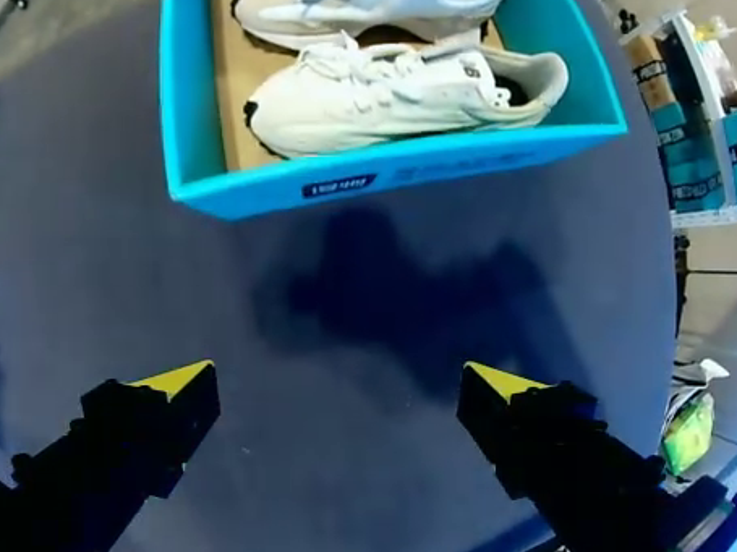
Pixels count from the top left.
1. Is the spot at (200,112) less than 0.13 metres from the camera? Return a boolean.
False
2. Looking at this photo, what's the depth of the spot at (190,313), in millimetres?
About 309 millimetres
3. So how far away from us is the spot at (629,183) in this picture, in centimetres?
About 39.4 centimetres
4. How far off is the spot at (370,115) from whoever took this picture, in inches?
About 9.6 inches
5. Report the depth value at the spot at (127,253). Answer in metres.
About 0.293 metres
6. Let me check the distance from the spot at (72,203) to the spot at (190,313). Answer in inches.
About 7.9 inches
